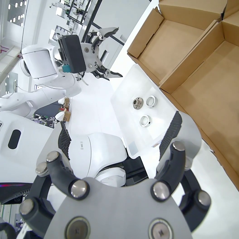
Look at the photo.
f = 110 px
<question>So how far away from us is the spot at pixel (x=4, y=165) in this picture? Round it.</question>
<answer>around 29 centimetres</answer>
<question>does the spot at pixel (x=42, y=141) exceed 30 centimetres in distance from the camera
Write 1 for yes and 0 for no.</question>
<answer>1</answer>
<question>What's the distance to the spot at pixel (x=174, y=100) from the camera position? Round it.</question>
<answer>around 33 centimetres</answer>
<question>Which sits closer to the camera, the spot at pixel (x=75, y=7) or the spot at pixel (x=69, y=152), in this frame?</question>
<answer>the spot at pixel (x=69, y=152)</answer>
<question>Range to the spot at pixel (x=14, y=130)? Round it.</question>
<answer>around 35 centimetres</answer>
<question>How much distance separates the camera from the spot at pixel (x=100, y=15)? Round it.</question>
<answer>around 70 centimetres</answer>
